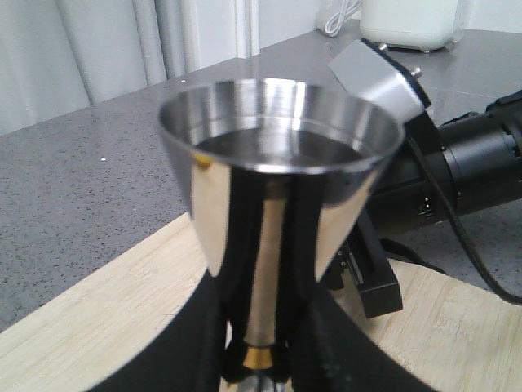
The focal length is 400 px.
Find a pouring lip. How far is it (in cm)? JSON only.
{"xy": [357, 165], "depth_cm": 6.4}
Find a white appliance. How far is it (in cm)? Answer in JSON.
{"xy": [422, 24], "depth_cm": 82.3}
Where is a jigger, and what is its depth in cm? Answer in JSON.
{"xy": [280, 159], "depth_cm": 10.3}
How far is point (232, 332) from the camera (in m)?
0.083
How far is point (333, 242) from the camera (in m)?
0.076
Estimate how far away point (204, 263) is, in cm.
28.0
